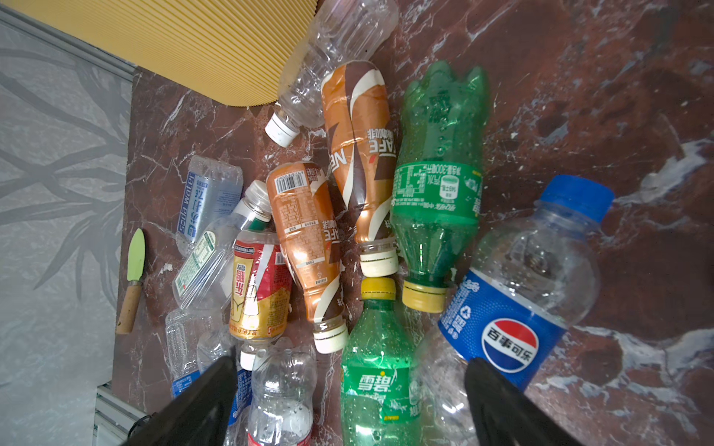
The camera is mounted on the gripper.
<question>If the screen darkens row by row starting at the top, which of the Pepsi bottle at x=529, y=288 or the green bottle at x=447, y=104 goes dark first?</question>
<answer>the green bottle</answer>
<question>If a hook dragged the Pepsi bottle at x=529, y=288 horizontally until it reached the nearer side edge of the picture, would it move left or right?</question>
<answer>right</answer>
